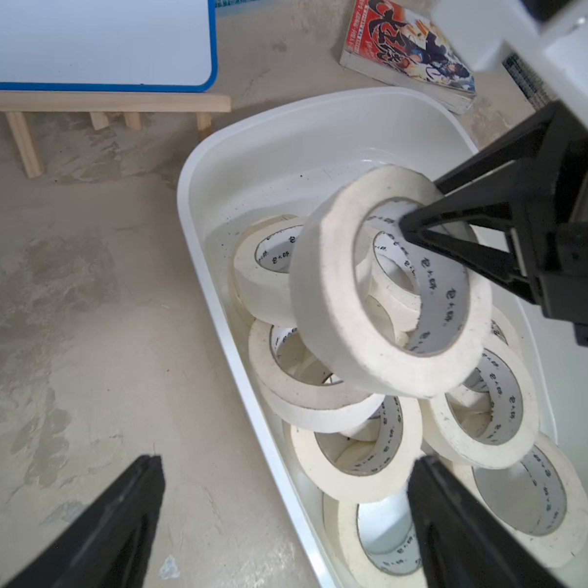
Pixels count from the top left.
I'm aiming for the art tape roll located at column 421, row 370: left or right from here? right
I'm aiming for the cream-coloured masking-tape roll located at column 493, row 448: left or right from here? right
I'm aiming for the masking tape roll located at column 391, row 568: left or right from here? right
If the gripper moves 4.7 centimetres in the direction it points, is it still short of the art tape roll located at column 421, row 370, or not? yes
Wrist camera view: which way, up or down, to aim the gripper at the masking tape roll located at column 391, row 568? down
fingertips to the cream-coloured masking-tape roll located at column 493, row 448, forward component along the tool axis only (cm)? 12.4 centimetres
